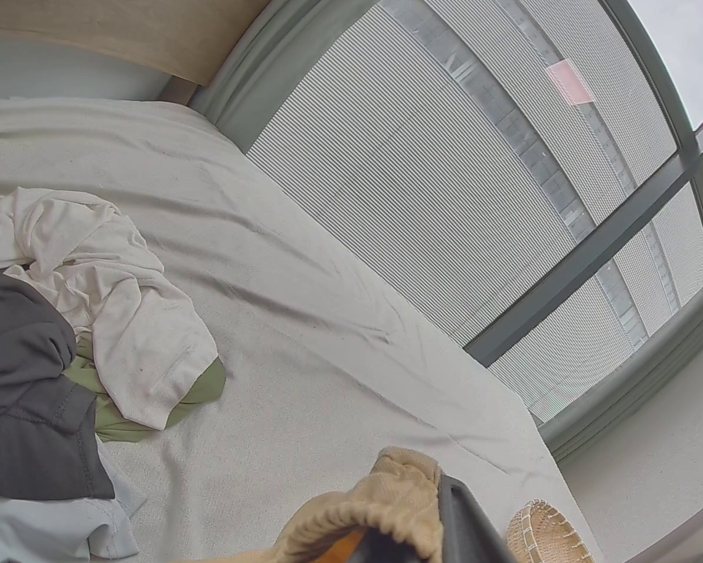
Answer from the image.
The spot at pixel (616,363) sits 129 cm from the camera.
The depth of the spot at pixel (612,165) is 106 cm.
The picture puts the spot at pixel (609,265) at a depth of 112 cm.
From the viewpoint of this photo, the spot at pixel (273,373) is 40 cm away.
